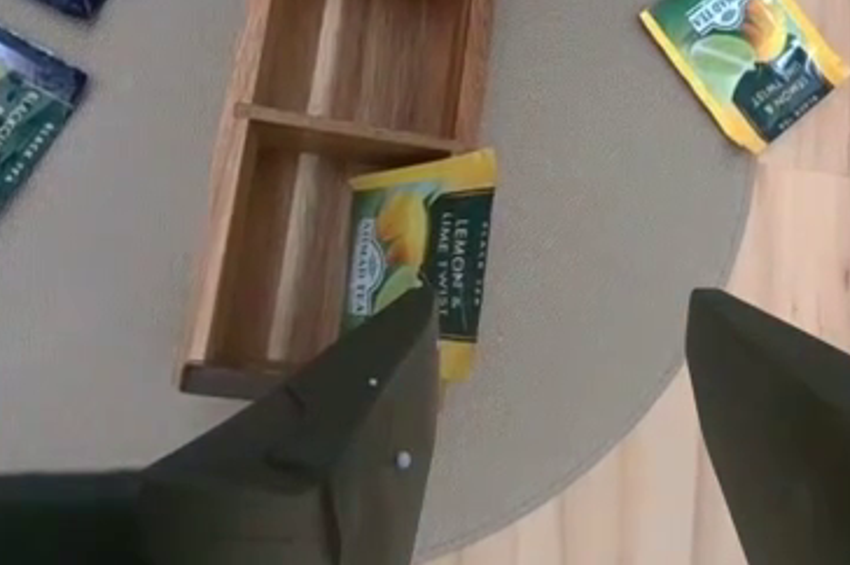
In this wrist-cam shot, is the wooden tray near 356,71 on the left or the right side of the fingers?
left
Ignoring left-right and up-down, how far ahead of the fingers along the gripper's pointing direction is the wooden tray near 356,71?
roughly 0.182 m
